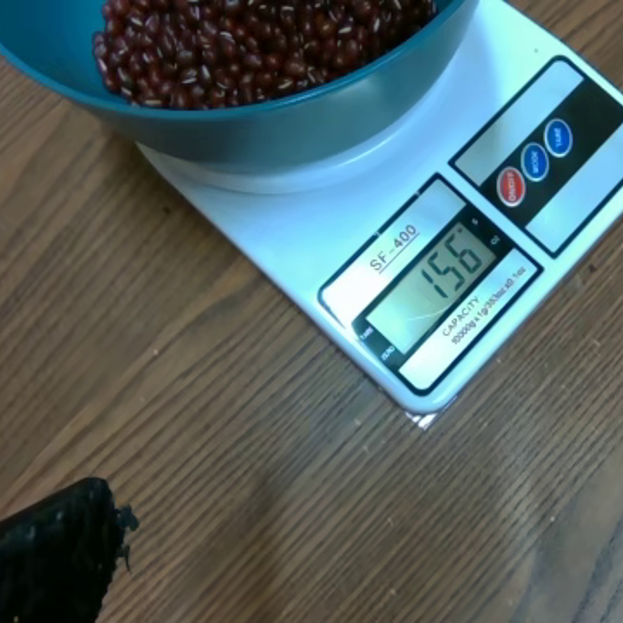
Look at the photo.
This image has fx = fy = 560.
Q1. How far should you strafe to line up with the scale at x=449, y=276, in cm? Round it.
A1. right by 2 cm

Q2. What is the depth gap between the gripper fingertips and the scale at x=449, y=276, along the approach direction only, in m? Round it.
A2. about 0.13 m

